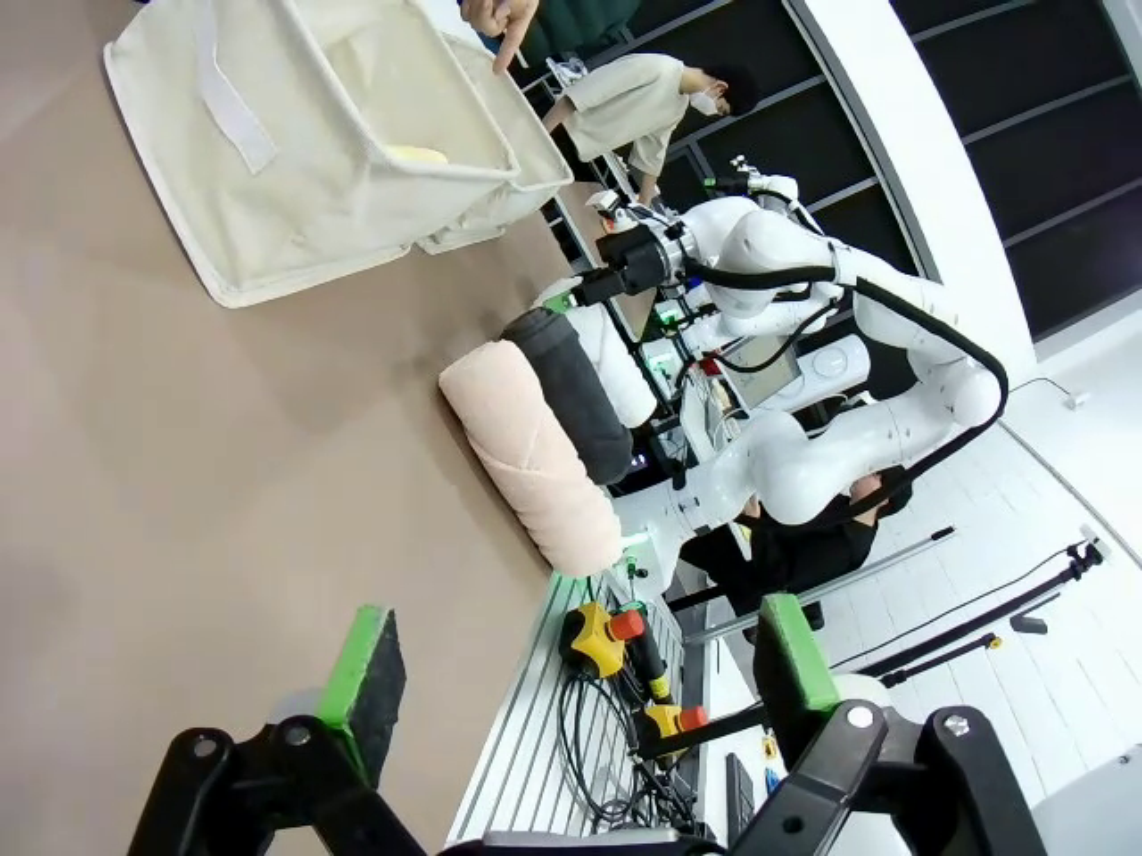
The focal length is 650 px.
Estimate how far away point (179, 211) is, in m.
0.31
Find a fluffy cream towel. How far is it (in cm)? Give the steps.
Pixel: (518, 437)
Edges: (470, 353), (597, 571)
Size in the image = sqrt((597 - 470)^2 + (571 - 353)^2) = 252 px
Actual size ≈ 21.6 cm
Distance = focal length * actual size / size in the image = 650 * 21.6 / 252 = 55.7 cm
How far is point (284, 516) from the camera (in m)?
0.32
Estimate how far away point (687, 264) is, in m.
0.83
